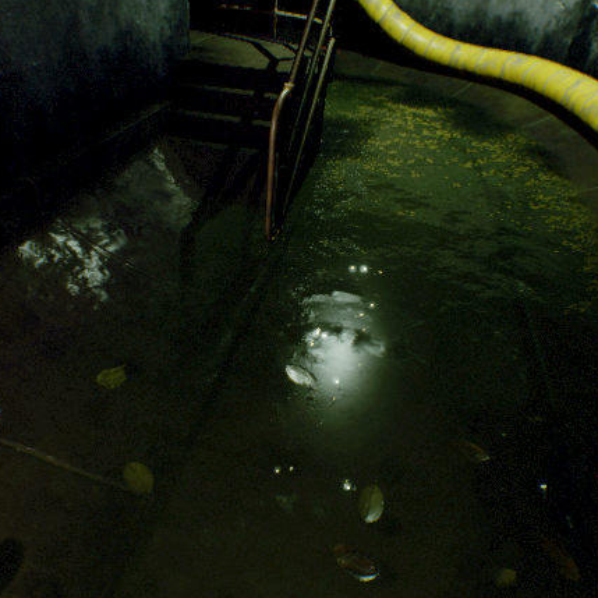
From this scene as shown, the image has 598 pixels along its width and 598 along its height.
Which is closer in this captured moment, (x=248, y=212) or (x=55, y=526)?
(x=55, y=526)

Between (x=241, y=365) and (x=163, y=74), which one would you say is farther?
(x=163, y=74)

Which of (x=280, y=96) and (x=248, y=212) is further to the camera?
(x=248, y=212)

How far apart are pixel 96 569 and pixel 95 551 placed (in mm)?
61

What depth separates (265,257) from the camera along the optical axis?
10.4ft

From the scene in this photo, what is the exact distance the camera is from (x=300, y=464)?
81.7 inches

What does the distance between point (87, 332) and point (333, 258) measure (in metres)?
1.87

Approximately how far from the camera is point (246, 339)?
2.68 metres

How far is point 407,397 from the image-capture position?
8.04ft

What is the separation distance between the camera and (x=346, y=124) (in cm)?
612

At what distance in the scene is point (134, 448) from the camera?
6.23 feet

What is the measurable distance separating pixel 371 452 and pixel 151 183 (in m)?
2.51

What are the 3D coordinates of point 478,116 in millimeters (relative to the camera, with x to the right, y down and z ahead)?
(2446, -2510, 6228)

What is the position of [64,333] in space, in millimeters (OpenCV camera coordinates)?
(-1211, 177, 2230)

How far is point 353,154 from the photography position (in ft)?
17.2

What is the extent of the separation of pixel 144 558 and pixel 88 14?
3.16 metres

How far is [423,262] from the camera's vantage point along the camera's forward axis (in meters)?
3.53

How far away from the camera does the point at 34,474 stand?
173cm

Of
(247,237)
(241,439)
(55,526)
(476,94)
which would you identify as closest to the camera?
(55,526)

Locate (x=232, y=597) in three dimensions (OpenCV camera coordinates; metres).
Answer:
(-0.25, 1.08, 1.64)

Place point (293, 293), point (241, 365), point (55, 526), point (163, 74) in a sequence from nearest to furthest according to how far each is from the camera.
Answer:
1. point (55, 526)
2. point (241, 365)
3. point (293, 293)
4. point (163, 74)

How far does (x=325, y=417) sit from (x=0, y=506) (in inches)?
56.3

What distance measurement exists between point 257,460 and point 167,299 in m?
1.12
